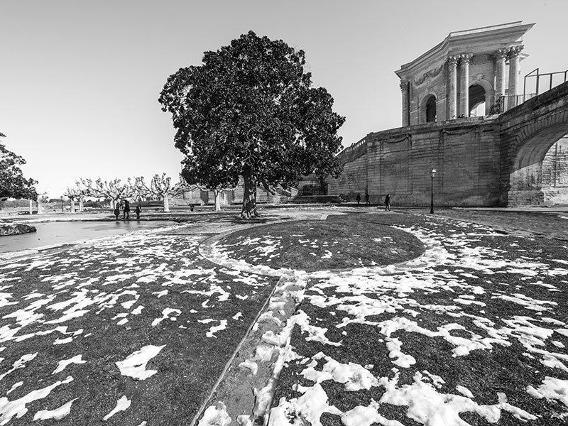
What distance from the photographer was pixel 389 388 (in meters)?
2.82

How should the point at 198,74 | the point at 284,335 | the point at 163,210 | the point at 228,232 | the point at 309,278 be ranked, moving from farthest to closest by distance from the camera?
1. the point at 163,210
2. the point at 198,74
3. the point at 228,232
4. the point at 309,278
5. the point at 284,335

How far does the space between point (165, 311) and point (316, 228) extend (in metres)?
7.26

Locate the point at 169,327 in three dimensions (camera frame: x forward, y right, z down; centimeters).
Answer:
(433, -192, 192)

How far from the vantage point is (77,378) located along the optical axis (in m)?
3.13

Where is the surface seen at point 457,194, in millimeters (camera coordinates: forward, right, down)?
(27247, 18258, -1910)

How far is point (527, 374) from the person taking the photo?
9.59 ft

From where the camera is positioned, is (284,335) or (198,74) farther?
(198,74)

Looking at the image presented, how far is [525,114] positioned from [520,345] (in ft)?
91.0

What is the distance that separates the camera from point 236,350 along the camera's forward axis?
3660 mm

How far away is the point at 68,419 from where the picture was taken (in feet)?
8.30

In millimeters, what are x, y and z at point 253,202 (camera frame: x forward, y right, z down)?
(21076, -2532, -841)

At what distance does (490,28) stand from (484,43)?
220 centimetres

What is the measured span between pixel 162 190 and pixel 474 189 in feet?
140

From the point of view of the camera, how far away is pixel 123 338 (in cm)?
399

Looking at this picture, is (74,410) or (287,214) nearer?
(74,410)

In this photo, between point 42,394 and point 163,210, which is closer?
point 42,394

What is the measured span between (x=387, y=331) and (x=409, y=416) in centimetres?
157

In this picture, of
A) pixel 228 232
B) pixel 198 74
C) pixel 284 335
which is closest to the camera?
pixel 284 335

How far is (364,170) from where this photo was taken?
3488 centimetres

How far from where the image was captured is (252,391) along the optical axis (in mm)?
2924

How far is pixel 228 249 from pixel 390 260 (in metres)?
5.68

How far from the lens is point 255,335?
13.3 feet
